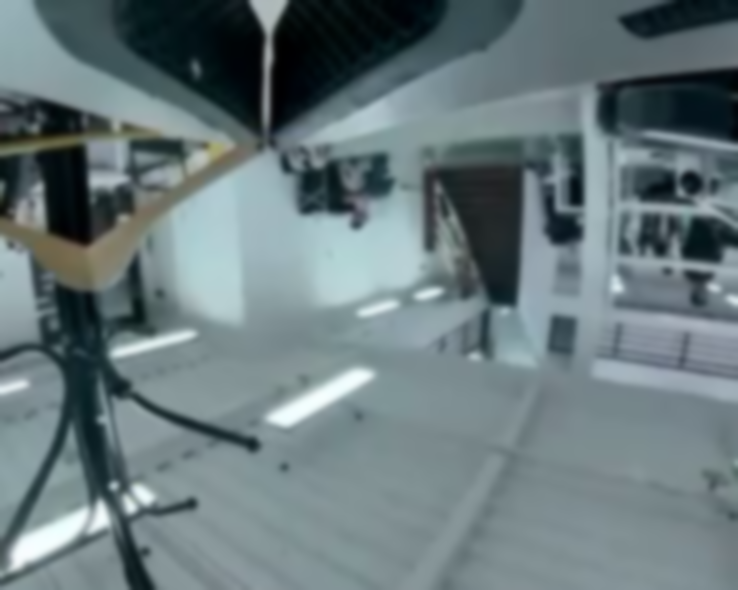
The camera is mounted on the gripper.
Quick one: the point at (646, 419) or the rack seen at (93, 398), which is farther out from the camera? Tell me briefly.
Farther: the point at (646, 419)
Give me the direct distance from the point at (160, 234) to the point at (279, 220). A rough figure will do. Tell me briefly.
That's roughly 1.5 metres.
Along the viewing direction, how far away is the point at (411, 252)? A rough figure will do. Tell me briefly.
Close to 6.2 metres.
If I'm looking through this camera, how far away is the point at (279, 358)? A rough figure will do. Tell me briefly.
Around 4.7 metres.
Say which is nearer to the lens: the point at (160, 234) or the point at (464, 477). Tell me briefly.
Going with the point at (464, 477).
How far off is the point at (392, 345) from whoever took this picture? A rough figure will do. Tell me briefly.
Estimated at 5.0 metres.
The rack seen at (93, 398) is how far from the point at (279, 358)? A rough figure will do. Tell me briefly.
That's roughly 4.4 metres.
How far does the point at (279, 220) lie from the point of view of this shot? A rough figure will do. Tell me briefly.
Its depth is about 4.6 metres.
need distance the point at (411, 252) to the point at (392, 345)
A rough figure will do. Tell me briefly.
About 1.8 metres.
